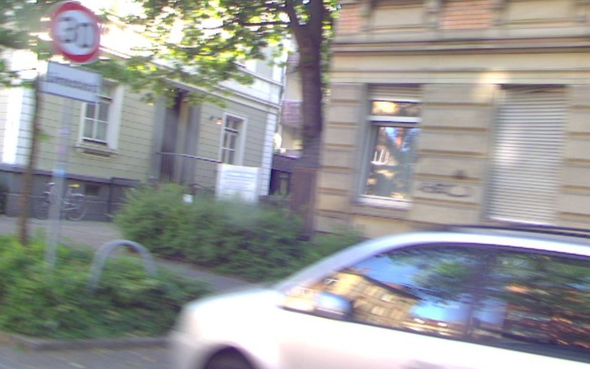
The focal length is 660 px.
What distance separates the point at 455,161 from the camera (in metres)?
10.6

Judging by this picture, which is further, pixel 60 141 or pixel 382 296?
pixel 60 141

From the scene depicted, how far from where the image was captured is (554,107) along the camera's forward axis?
10.0 meters

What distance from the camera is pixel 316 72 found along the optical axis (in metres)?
14.4

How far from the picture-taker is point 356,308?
12.8 ft

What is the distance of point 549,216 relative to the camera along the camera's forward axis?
32.7ft

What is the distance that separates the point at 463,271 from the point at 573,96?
7140 millimetres

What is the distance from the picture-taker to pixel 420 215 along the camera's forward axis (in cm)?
1080

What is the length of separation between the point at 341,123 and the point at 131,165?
10.3m

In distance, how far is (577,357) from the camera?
4.49 meters

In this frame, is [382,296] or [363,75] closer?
[382,296]

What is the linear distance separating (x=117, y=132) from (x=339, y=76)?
9951 millimetres

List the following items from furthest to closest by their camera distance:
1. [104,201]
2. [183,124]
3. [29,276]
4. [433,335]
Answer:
[183,124] > [104,201] > [29,276] > [433,335]

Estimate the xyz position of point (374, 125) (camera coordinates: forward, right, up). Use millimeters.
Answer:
(11953, 1456, 1020)

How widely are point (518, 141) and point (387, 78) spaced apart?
248cm

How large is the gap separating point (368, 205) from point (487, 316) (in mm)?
8381

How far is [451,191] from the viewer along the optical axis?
34.7ft

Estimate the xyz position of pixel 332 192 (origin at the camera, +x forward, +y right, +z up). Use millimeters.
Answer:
(11832, 697, -142)

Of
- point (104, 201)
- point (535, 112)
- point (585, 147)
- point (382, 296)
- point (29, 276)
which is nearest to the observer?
point (382, 296)

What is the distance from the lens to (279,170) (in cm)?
3115

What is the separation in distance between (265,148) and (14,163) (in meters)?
10.7

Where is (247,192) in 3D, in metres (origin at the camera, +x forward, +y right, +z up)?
(12.77, -0.90, -0.15)

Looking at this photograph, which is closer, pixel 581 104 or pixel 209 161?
pixel 581 104
